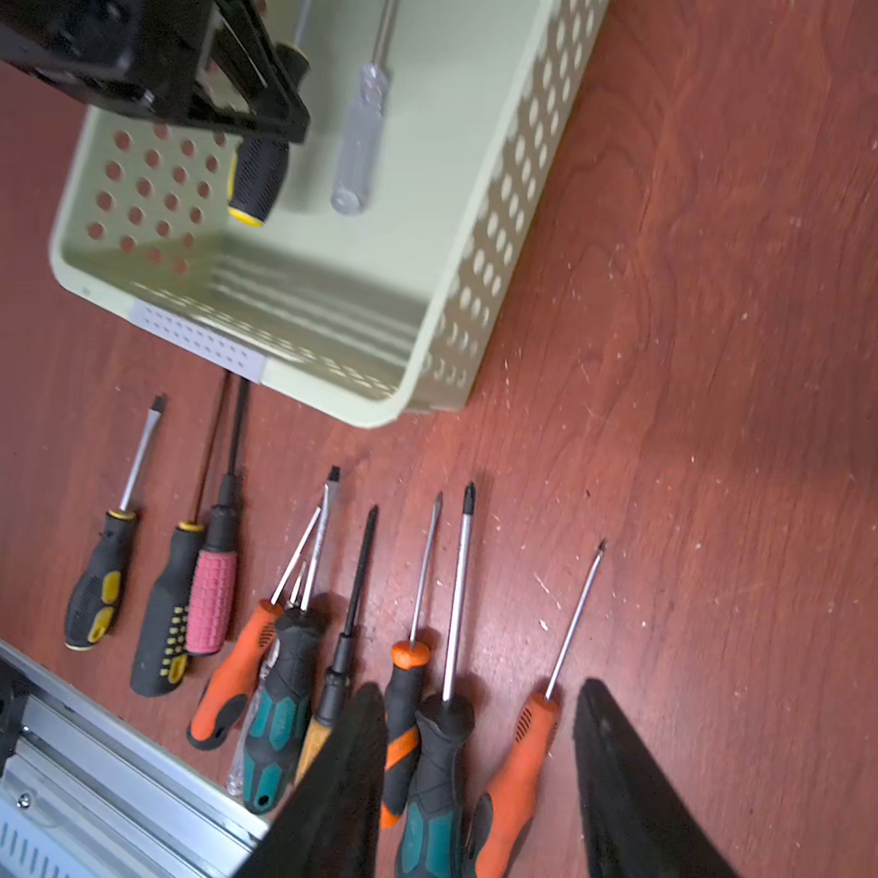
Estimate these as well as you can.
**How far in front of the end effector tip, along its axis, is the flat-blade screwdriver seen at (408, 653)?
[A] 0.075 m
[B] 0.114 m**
B

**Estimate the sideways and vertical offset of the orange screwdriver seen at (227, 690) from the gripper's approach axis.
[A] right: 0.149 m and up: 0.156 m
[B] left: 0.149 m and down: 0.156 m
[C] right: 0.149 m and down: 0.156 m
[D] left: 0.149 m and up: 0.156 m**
B

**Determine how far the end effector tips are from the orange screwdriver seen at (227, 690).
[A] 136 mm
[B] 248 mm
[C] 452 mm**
B

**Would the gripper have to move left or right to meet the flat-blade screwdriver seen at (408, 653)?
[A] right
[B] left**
B

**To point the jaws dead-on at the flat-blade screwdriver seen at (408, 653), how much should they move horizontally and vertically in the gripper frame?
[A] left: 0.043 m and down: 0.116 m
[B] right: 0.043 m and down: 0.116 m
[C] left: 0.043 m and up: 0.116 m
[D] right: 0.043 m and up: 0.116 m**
A

